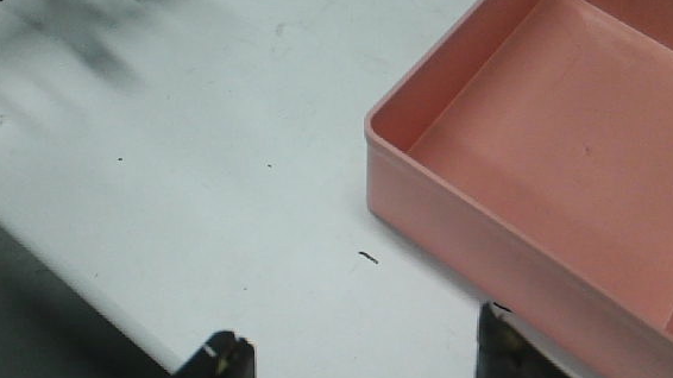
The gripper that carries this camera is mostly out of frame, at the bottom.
the pink bin located at 551,152 lateral side relative to the gripper: Right.
approach-axis distance from the fingertips to the pink bin located at 551,152: 13.6 inches.
